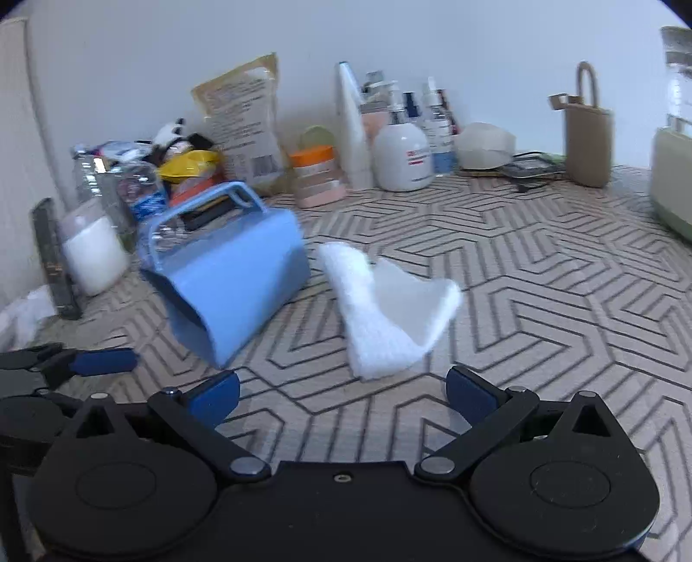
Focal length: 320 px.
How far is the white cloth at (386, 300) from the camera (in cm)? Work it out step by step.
Real span ≈ 6.6 cm
Endpoints: (341, 313), (453, 281)
Span in pixels = √((453 - 341)² + (313 - 281)²) = 116 px
Distance = focal length · real span / span in pixels = 320 · 6.6 / 116 = 18.2 cm
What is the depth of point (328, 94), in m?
0.478
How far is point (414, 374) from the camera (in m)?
0.162
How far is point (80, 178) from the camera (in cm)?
36.0
